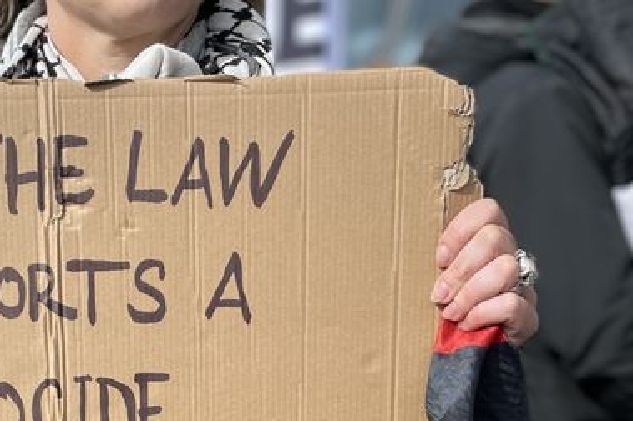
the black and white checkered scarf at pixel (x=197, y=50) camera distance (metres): 1.70
